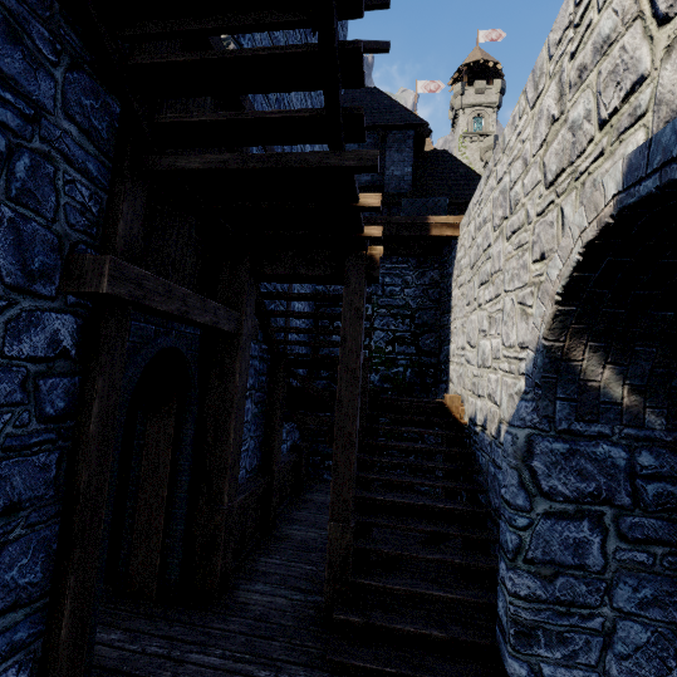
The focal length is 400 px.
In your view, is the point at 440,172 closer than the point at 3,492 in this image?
No

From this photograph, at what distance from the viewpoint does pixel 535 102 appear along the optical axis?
13.6 feet

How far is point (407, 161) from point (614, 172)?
13668 millimetres

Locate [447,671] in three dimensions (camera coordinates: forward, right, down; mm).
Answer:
(3705, 944, 2904)

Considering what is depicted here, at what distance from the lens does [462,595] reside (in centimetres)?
427

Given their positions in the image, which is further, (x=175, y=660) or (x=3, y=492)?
(x=175, y=660)

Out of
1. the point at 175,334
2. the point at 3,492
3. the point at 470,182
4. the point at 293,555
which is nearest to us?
the point at 3,492

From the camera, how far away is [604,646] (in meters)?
3.38

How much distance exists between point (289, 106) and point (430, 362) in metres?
6.57

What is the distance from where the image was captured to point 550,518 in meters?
3.51

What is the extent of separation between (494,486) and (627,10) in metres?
4.67

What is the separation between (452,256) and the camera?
31.2 feet

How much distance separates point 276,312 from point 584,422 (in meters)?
3.87

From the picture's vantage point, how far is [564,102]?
3421 millimetres

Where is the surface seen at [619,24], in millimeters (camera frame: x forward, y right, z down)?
(2599, 1799, -2024)

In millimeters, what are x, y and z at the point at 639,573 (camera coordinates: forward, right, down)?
(3399, 2375, 1848)

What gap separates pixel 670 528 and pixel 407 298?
295 inches

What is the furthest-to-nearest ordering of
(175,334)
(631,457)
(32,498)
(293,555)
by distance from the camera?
(293,555) → (175,334) → (631,457) → (32,498)

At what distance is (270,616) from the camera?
436 cm

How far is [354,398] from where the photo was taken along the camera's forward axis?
14.8ft

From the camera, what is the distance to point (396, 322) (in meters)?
10.4

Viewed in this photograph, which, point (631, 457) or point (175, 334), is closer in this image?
point (631, 457)

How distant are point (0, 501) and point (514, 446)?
147 inches
